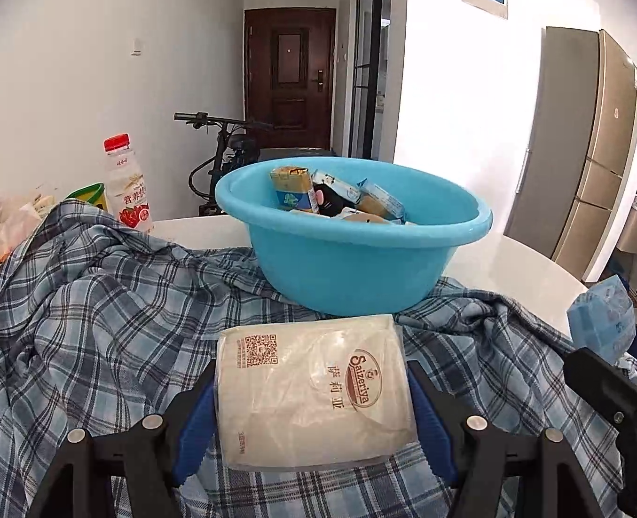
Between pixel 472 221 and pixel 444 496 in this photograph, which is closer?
pixel 444 496

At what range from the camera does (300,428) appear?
0.274ft

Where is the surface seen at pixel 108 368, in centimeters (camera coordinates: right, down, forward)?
(-17.9, 8.8, 18.5)

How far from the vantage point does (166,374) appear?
0.220 m

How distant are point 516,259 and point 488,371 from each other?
27.3 cm

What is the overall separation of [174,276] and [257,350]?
255 mm

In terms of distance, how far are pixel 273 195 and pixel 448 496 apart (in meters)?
0.351

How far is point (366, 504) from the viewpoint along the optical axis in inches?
5.13

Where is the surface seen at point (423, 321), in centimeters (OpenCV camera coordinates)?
(9.6, 5.5, 24.8)

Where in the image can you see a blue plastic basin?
(352,257)

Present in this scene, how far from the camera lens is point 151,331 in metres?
0.249

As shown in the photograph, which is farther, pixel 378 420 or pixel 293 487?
pixel 293 487

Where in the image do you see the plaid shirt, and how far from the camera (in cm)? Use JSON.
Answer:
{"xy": [94, 327], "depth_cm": 19.8}

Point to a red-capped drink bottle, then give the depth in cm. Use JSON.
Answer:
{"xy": [127, 186], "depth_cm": 34.5}

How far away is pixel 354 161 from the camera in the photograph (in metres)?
0.402

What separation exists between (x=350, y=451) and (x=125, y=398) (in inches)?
7.54

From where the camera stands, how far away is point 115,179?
1.057 feet

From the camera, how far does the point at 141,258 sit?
0.307m

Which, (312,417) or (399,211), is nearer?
(312,417)

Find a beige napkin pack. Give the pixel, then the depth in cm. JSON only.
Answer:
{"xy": [315, 393], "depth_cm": 9.0}

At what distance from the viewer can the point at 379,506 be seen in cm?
12.8

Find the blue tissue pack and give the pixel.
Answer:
[603,318]
